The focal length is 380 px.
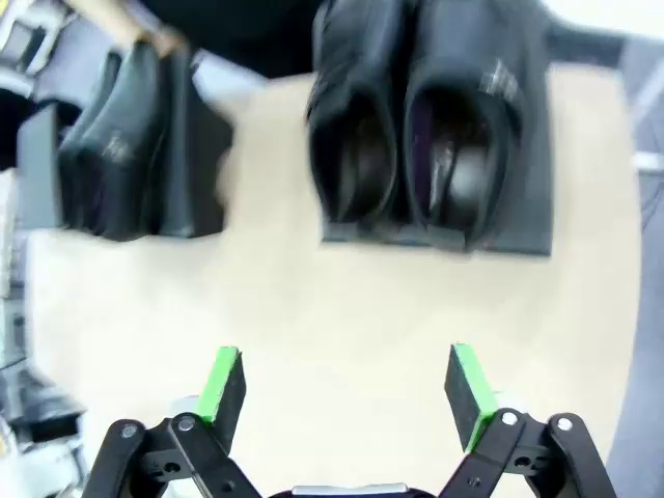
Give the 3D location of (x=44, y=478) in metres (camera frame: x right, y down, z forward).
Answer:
(-0.647, 0.498, 0.550)

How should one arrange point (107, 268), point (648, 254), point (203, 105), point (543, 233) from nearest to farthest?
point (543, 233) < point (203, 105) < point (107, 268) < point (648, 254)

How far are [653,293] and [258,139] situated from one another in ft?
3.811

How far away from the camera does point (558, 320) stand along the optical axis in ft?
1.041

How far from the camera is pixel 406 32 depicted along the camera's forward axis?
0.260 metres

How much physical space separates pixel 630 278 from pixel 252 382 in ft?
1.474

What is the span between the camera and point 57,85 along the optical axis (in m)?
2.696

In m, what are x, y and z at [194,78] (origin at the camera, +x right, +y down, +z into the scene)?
(-0.167, -0.215, 0.399)

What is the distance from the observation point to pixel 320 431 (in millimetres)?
412

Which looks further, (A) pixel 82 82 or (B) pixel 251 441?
(A) pixel 82 82

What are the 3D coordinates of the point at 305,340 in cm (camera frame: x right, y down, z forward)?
(-3.2, 9.7, 42.7)

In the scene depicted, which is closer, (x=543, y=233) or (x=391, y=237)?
(x=543, y=233)

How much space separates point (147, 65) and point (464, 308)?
45.2 centimetres

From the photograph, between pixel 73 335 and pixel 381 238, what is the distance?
0.693 metres

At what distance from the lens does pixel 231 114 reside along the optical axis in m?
0.494

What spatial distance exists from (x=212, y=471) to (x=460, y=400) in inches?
3.24

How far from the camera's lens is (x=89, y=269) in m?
0.625

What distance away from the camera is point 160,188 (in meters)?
0.430

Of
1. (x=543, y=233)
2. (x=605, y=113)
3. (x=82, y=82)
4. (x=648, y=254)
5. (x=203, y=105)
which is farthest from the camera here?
(x=82, y=82)

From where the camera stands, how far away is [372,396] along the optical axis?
38.9 cm

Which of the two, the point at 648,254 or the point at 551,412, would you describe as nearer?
the point at 551,412

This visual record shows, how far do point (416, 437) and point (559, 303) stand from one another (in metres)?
0.203

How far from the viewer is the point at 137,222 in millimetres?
411
